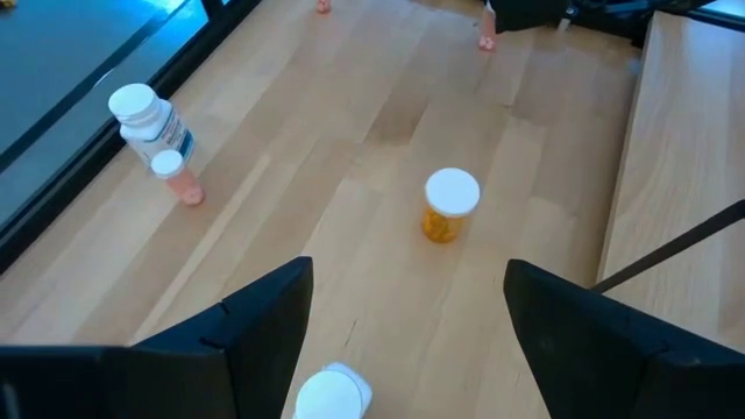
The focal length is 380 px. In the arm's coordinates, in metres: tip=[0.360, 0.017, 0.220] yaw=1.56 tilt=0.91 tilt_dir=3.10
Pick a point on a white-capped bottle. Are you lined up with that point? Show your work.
White-capped bottle: pixel (334, 393)
Going straight down, the gripper lands at: (378, 387)
Offset right in the image ~ -0.030 m
Offset up in the image ~ -0.014 m
Image right, in the arm's axes = (cos(yaw), sin(yaw)) = (cos(1.56), sin(1.56)) = (0.011, 1.000)
Image up, in the arm's axes = (-sin(yaw), cos(yaw)) = (-1.000, 0.011)
Move = offset right * image right + offset up * image up = -0.030 * (0.011, 1.000) + (-0.014) * (-1.000, 0.011) = (0.014, -0.030) m
Goal = tip + move = (0.360, 0.017) + (0.014, -0.030) = (0.374, -0.013) m
Distance to move = sqrt(0.014**2 + (-0.030)**2) = 0.033 m
Lined up (within 0.02 m)? 0.033 >= 0.02, so no
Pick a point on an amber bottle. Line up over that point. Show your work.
Amber bottle: pixel (448, 206)
Going straight down, the gripper lands at: (378, 387)
Offset right in the image ~ 0.054 m
Offset up in the image ~ 0.126 m
Image right, in the arm's axes = (cos(yaw), sin(yaw)) = (cos(1.56), sin(1.56)) = (0.011, 1.000)
Image up, in the arm's axes = (-sin(yaw), cos(yaw)) = (-1.000, 0.011)
Move = offset right * image right + offset up * image up = 0.054 * (0.011, 1.000) + 0.126 * (-1.000, 0.011) = (-0.125, 0.055) m
Goal = tip + move = (0.360, 0.017) + (-0.125, 0.055) = (0.235, 0.072) m
Distance to move = sqrt((-0.125)**2 + 0.055**2) = 0.137 m
Already lined up (within 0.02 m)? 0.137 >= 0.02, so no
